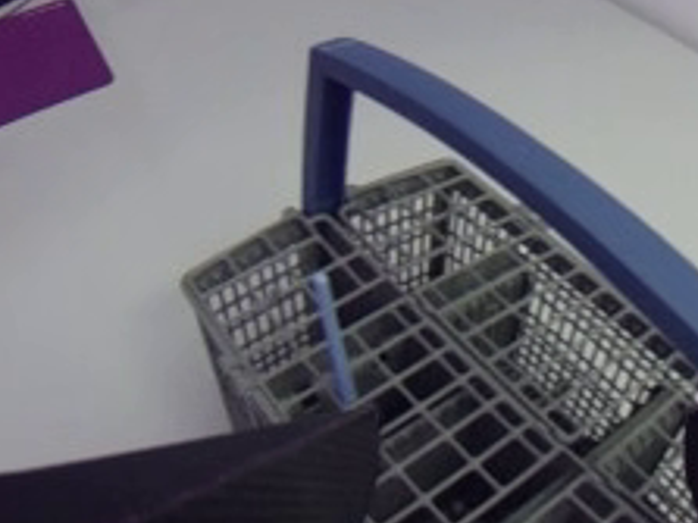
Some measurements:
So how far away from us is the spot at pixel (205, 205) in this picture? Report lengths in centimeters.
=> 51.2 centimeters
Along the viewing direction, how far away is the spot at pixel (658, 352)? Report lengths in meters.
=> 0.261 meters
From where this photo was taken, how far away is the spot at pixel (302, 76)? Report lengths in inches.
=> 25.0 inches
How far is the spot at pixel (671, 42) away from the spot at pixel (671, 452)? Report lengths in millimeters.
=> 610 millimeters
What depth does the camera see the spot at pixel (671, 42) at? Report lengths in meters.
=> 0.699 meters
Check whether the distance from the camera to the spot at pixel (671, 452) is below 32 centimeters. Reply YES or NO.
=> YES
